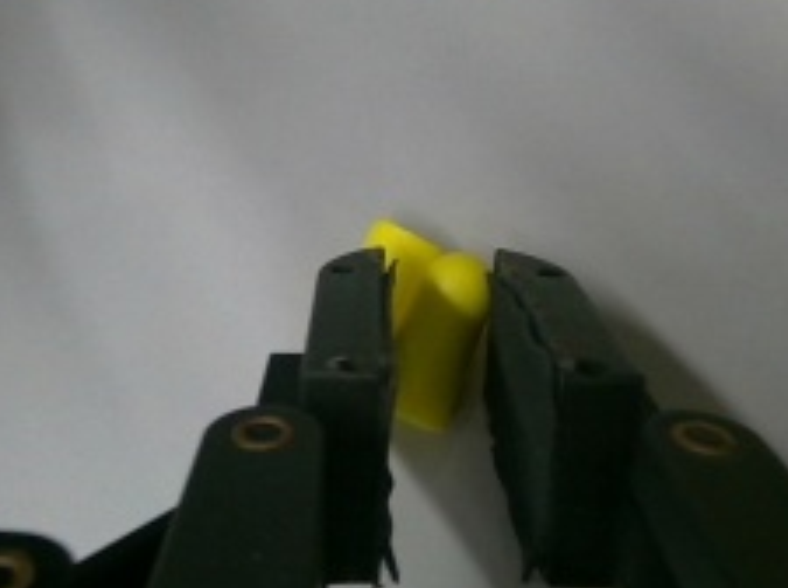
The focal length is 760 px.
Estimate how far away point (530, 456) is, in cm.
7.5
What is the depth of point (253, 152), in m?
0.143
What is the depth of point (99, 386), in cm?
13.2
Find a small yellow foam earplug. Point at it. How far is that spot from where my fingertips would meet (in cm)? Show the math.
Where the fingertips would meet: at (423, 299), depth ≈ 11.2 cm
Small yellow foam earplug: at (439, 334), depth ≈ 9.3 cm
Forward = object depth − fingertip depth = 9.3 − 11.2 = -1.9 cm
Right of the fingertips ≈ 0.1 cm
Down from the fingertips ≈ 0.3 cm
Distance = √(forward² + right² + down²) = √((-1.9)² + 0.1² + 0.3²) = 1.9 cm
